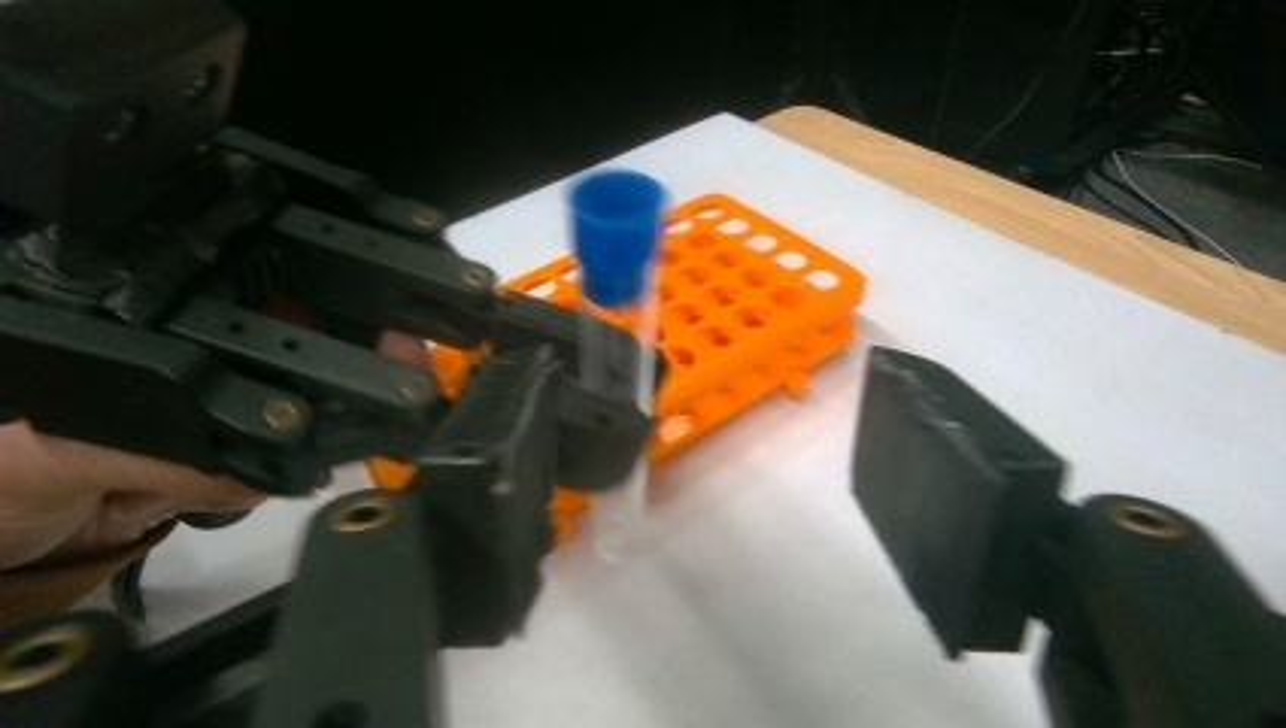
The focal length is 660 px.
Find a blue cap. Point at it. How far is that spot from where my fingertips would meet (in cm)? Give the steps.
Where the fingertips would meet: pixel (694, 401), depth ≈ 11.2 cm
Blue cap: pixel (617, 198), depth ≈ 10.7 cm
Ahead = object depth − fingertip depth = 10.7 − 11.2 = -0.5 cm
Right of the fingertips ≈ -1.3 cm
Down from the fingertips ≈ -3.3 cm
Distance = √(ahead² + right² + down²) = √((-0.5)² + (-1.3)² + (-3.3)²) = 3.6 cm
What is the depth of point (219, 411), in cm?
11.0
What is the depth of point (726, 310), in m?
0.32
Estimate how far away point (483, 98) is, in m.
1.09
